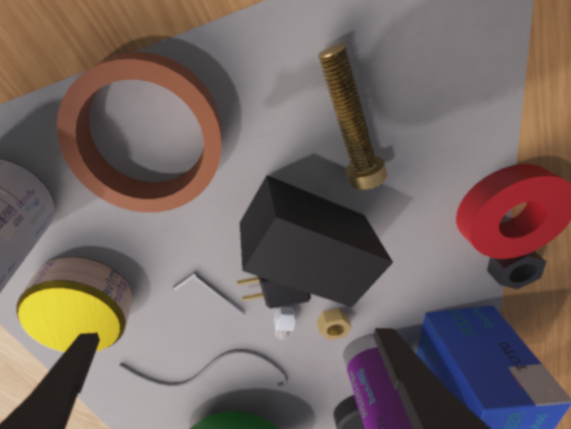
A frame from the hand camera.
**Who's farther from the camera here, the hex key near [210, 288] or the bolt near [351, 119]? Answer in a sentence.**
Given the hex key near [210, 288] and the bolt near [351, 119], the farther one from the lens is the hex key.

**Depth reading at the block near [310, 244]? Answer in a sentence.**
Relative to the camera, the block near [310, 244] sits at a depth of 21.9 centimetres.

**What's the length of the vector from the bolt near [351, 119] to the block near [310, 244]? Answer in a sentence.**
A string stretched from the bolt near [351, 119] to the block near [310, 244] would measure 7.8 centimetres.

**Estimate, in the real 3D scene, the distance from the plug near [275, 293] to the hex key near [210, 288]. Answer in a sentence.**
The hex key near [210, 288] lies at a distance from the plug near [275, 293] of about 5.8 centimetres.

